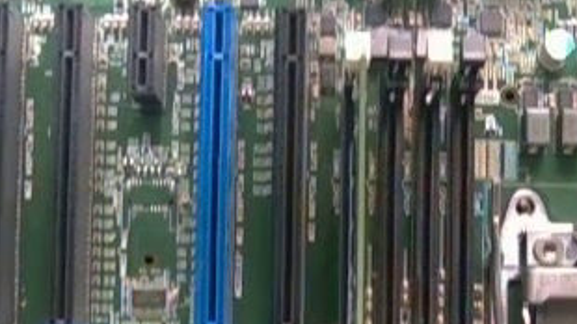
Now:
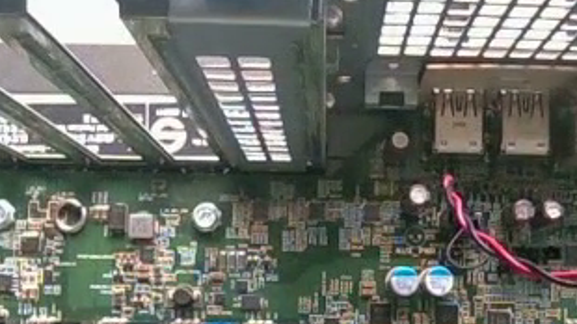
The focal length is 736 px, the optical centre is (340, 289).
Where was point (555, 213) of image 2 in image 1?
out of view
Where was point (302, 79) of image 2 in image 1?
out of view
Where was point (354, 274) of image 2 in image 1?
out of view
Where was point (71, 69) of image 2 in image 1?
out of view
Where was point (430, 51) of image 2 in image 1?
out of view
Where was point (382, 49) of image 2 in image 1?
out of view
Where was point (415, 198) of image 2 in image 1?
out of view
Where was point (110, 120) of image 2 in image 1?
out of view
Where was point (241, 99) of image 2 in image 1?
out of view
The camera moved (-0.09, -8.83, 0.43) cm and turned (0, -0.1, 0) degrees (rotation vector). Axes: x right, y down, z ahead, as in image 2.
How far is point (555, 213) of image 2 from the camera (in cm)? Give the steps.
Match in image 1: out of view, so can't triangulate
Depth ≈ 20.1 cm
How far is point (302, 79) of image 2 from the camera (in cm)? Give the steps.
Match in image 1: out of view, so can't triangulate
Depth ≈ 12.7 cm
